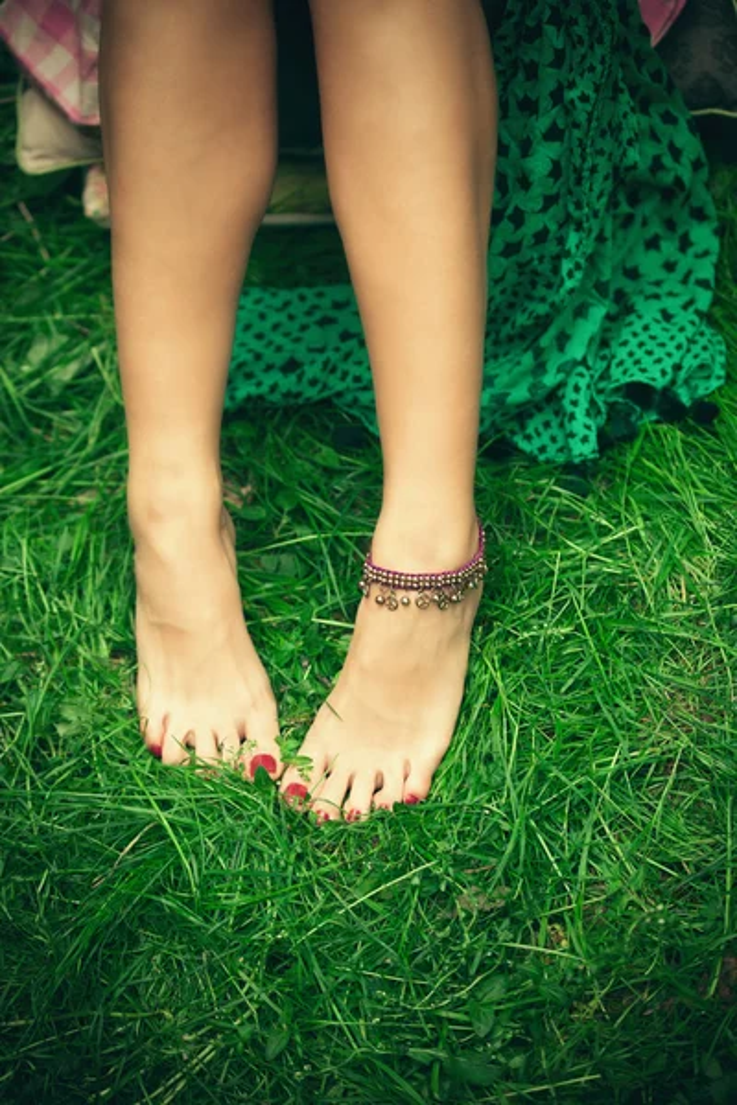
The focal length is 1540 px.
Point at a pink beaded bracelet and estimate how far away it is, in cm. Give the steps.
Pixel: (424, 581)
Endpoints: (362, 590), (487, 569)
Size in pixels = √((487 - 362)² + (590 - 569)²) = 127 px
Real size ≈ 7.8 cm
Depth = focal length · real size / size in pixels = 1540 · 7.8 / 127 = 94.6 cm
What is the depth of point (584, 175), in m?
1.037
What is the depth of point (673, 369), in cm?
107.7
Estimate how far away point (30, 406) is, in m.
1.156
